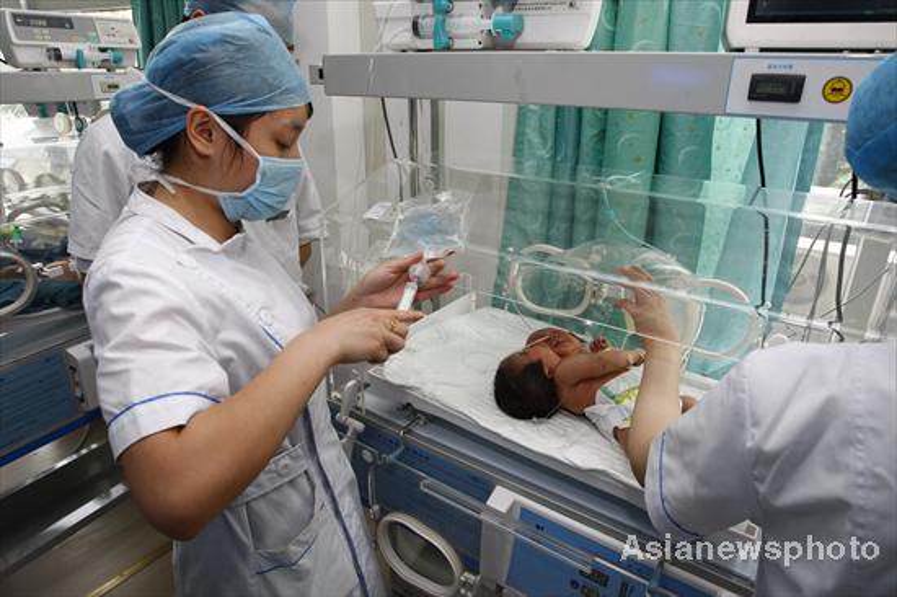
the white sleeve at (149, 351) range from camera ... 74.9 cm
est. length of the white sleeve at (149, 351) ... 19.4 cm
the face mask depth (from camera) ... 91.9 cm
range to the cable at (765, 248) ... 134.4 cm
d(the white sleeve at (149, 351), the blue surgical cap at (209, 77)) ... 35.7 cm
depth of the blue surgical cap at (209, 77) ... 85.9 cm
